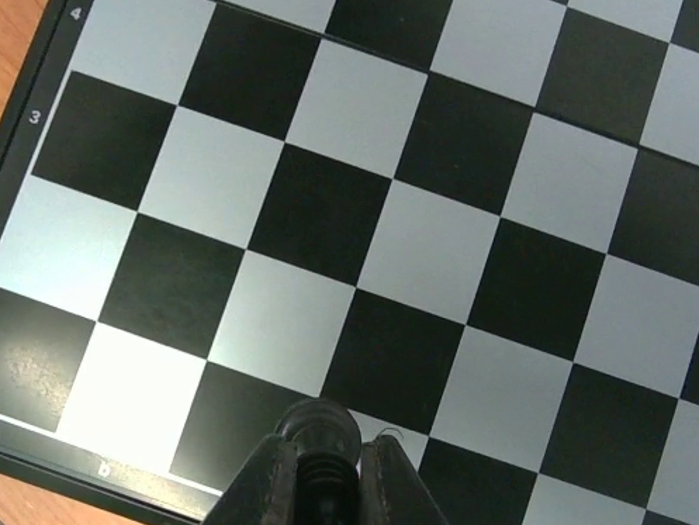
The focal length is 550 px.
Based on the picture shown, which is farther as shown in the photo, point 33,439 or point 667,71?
point 667,71

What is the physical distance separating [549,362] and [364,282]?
5.5 cm

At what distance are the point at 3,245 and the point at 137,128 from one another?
4.8 centimetres

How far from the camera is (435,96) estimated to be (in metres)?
0.157

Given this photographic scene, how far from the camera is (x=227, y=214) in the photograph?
0.492 ft

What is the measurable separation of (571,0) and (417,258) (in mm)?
88

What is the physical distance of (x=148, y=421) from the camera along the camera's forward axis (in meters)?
0.144

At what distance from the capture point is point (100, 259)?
0.147m

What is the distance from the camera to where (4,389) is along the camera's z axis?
0.467 feet

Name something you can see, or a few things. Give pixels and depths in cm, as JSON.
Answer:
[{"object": "black-and-grey board", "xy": [438, 147], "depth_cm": 15.5}]

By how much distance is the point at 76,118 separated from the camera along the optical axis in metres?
0.150

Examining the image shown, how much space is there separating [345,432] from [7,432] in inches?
3.88

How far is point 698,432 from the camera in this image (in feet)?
0.506

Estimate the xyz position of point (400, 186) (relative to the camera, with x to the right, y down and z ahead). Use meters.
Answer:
(0.014, -0.021, 0.154)

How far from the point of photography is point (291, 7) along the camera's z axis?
15.6 centimetres

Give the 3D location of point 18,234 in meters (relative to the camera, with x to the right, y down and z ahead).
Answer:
(-0.090, -0.008, 0.146)
